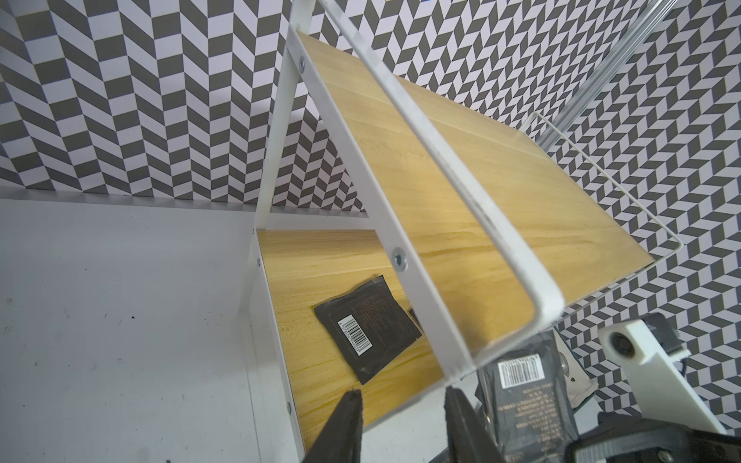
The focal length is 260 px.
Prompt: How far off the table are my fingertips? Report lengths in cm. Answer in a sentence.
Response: I'd estimate 30.4 centimeters.

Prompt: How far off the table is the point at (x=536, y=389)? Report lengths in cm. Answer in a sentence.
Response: Its height is 25.3 centimeters.

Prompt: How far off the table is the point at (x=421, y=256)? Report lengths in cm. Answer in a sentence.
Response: It's 34.3 centimeters up.

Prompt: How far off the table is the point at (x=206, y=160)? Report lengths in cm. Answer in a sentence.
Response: Its height is 7.4 centimeters.

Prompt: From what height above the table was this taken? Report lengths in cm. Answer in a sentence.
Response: The camera is at 39.7 centimeters.

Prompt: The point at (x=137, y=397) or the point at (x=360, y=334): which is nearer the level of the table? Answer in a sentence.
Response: The point at (x=137, y=397) is lower.

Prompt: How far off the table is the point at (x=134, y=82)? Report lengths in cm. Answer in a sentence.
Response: Its height is 16.7 centimeters.

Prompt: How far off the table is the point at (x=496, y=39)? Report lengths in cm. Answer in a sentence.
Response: Its height is 39.0 centimeters.

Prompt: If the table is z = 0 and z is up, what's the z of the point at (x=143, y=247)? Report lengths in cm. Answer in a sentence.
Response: It's 0.0 centimeters up.

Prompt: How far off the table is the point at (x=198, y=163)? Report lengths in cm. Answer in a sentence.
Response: It's 6.6 centimeters up.

